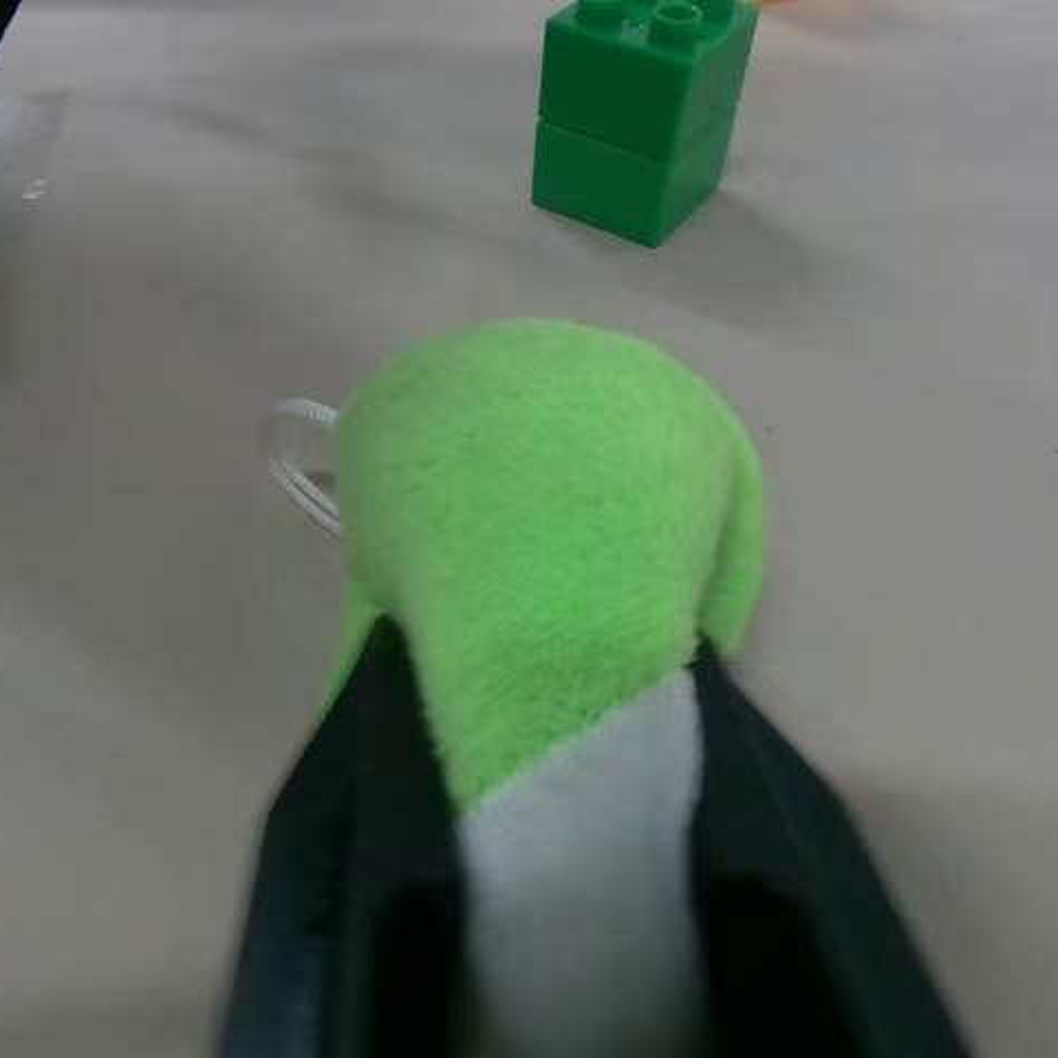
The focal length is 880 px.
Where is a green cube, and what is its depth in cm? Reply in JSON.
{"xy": [644, 76], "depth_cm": 15.9}
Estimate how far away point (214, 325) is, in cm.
16.2
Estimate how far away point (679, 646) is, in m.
0.07
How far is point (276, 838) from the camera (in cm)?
6.1
